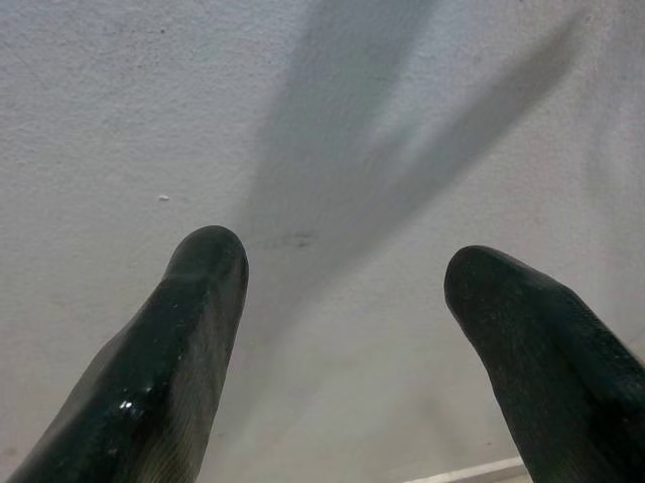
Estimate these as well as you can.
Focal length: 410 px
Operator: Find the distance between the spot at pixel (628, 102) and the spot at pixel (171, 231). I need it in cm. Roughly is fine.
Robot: Approximately 30 cm.
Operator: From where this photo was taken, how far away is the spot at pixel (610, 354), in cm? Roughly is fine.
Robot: Estimated at 6 cm.
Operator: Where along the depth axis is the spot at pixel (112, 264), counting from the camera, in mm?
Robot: Roughly 252 mm from the viewpoint.
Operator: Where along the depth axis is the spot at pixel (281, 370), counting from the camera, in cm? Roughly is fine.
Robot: Maybe 37 cm.
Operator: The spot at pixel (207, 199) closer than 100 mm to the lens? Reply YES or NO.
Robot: NO
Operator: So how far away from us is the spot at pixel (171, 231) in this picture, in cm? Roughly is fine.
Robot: Roughly 25 cm from the viewpoint.
